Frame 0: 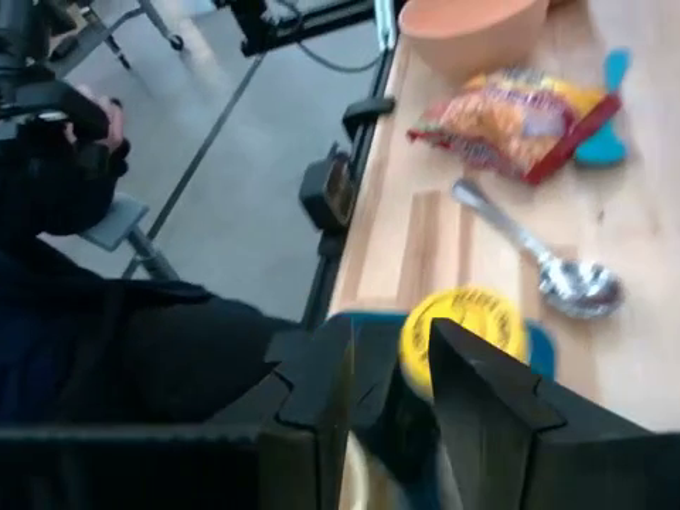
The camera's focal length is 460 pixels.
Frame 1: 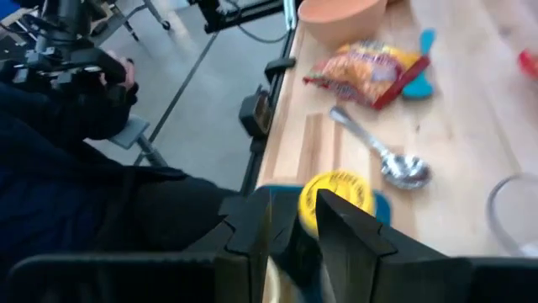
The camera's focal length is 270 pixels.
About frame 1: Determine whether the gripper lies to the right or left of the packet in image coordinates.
Left.
